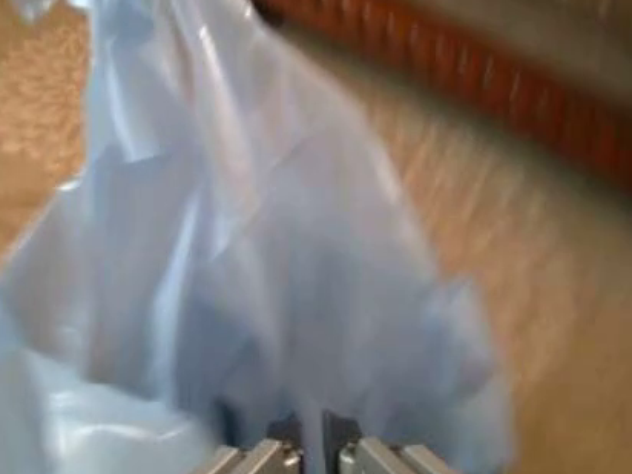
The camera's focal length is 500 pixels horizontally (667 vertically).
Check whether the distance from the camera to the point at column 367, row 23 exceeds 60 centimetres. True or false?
true

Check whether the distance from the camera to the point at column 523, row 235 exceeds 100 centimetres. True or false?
false

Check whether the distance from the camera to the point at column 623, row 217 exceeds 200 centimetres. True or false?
false

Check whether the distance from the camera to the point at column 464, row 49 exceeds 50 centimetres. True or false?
true

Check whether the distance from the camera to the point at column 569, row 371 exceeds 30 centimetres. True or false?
true

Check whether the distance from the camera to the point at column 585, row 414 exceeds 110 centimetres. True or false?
false

